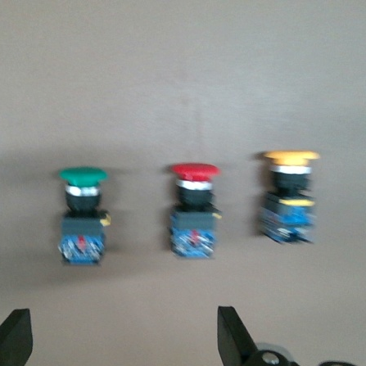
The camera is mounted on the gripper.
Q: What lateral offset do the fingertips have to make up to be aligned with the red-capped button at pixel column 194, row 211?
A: right 2.1 in
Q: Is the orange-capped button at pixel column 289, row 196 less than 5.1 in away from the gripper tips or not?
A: nope
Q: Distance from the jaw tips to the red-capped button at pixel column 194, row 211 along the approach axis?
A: 4.1 in
